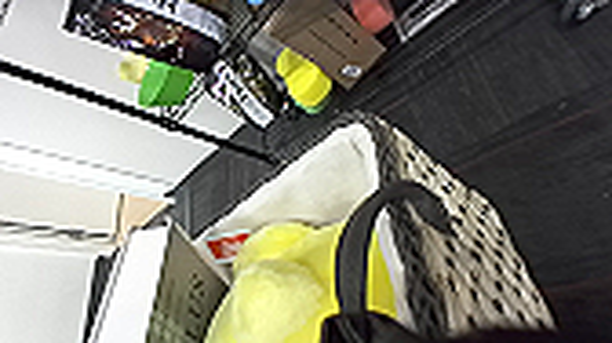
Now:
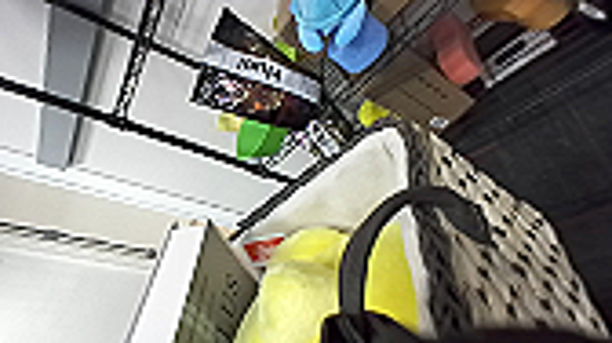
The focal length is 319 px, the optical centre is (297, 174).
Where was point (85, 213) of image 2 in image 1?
out of view
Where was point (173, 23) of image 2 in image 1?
out of view
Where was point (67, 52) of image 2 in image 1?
out of view
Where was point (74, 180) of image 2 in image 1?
out of view
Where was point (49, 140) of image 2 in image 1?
out of view
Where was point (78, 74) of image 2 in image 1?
out of view
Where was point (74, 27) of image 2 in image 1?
out of view
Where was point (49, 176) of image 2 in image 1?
out of view
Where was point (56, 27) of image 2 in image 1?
out of view
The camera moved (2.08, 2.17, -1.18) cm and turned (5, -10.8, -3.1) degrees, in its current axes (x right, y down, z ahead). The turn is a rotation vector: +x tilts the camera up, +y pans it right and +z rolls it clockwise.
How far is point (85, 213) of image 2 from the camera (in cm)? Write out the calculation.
In image 1: out of view, so can't triangulate
Estimated depth ≈ 125.7 cm
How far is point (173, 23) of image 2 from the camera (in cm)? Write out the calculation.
In image 1: out of view, so can't triangulate
Estimated depth ≈ 64.5 cm
